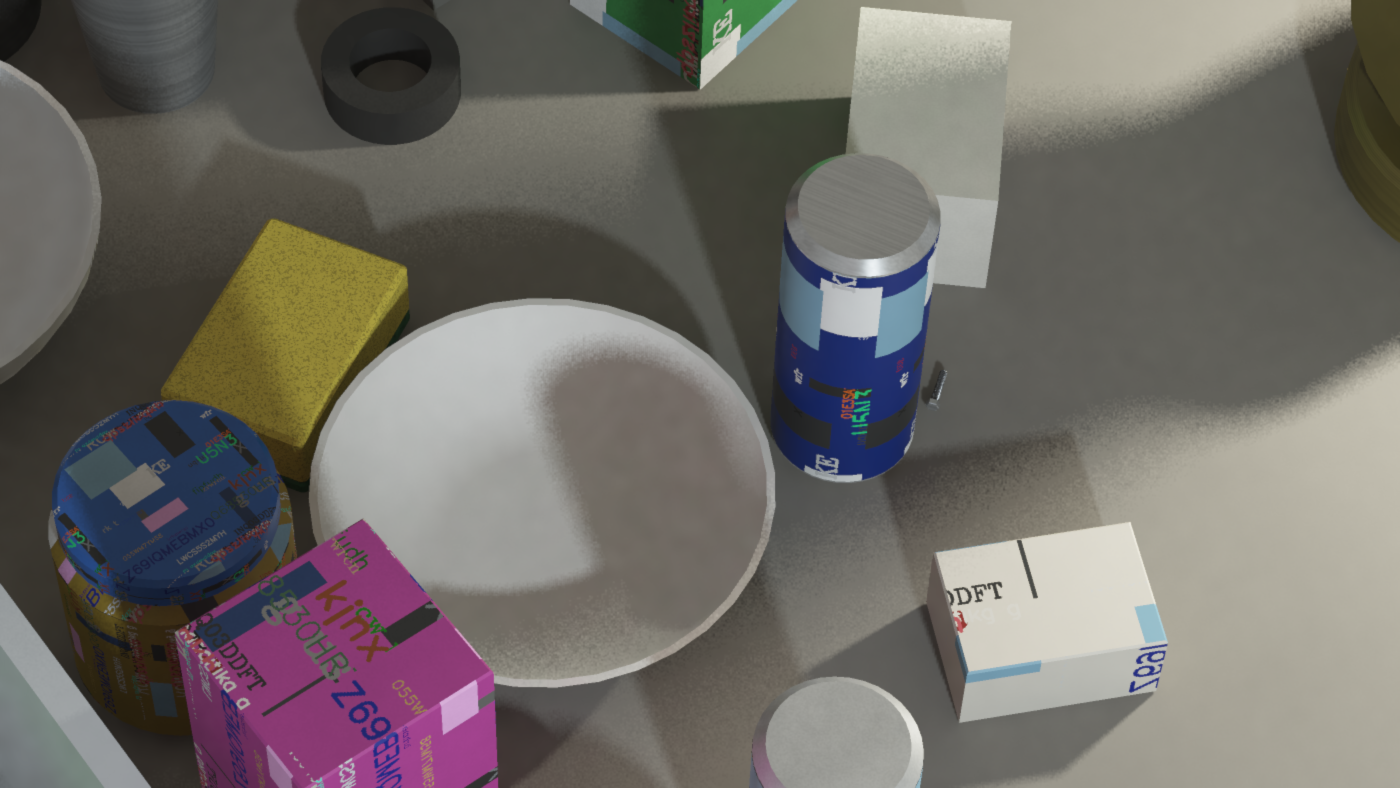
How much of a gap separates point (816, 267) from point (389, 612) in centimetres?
23.8

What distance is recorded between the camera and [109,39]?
4.643 feet

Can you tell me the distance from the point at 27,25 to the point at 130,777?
46.6 centimetres

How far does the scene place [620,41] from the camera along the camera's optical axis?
1.483m

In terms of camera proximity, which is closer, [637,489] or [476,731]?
[476,731]

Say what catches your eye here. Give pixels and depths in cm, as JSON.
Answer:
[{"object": "bowl", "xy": [554, 483], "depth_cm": 135.7}, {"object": "box", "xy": [1045, 622], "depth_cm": 129.3}]

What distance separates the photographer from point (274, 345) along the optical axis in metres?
1.354

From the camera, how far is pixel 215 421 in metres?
1.255

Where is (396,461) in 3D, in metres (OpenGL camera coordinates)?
(-0.110, -0.024, -1.351)

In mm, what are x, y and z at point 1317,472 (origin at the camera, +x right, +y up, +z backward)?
(227, -29, -1374)

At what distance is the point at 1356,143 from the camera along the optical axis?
1.427 meters

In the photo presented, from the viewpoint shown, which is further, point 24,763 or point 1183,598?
point 1183,598

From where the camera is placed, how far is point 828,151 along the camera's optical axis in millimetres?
1454

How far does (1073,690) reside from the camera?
4.282 ft

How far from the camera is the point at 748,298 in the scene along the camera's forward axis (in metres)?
1.412

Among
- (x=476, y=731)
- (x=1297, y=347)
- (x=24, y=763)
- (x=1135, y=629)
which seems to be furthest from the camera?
(x=1297, y=347)

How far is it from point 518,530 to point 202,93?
0.791ft

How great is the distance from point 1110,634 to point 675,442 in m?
0.178
